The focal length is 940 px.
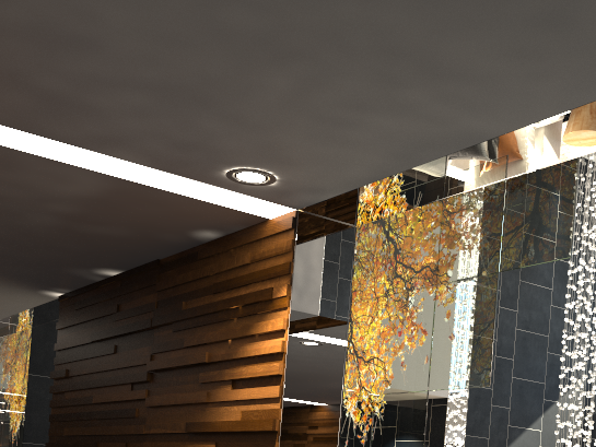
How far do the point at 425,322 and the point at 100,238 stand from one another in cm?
174

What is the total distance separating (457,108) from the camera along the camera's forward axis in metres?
2.99

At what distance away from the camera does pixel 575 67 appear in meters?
2.68

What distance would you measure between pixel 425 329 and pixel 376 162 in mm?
1837

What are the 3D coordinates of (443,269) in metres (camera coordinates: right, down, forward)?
(0.77, 0.24, 5.10)

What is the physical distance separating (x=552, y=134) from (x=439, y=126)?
35 centimetres

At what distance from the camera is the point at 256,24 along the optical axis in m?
2.62

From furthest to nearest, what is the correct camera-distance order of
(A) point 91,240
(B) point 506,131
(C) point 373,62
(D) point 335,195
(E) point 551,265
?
(E) point 551,265
(A) point 91,240
(D) point 335,195
(B) point 506,131
(C) point 373,62

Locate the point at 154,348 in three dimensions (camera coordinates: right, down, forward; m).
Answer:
(-0.75, 0.64, 4.95)

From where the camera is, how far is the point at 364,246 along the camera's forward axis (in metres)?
5.74

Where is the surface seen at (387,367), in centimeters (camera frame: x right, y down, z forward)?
(50, 79, 529)

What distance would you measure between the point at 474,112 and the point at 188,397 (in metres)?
2.15

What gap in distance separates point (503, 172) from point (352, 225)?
3.12 ft

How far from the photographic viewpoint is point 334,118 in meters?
3.14

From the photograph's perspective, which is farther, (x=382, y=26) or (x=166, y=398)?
(x=166, y=398)

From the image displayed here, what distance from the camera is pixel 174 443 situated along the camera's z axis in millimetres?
4554

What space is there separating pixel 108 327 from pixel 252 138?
2.55 metres

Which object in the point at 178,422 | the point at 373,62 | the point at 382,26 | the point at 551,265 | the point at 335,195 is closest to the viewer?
the point at 382,26

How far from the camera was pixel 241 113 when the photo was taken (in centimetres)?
317

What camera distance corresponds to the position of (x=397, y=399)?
5.15 metres

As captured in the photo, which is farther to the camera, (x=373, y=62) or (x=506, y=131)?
(x=506, y=131)

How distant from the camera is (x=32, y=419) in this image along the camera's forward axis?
7.58m

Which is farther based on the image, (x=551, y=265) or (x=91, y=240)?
(x=551, y=265)
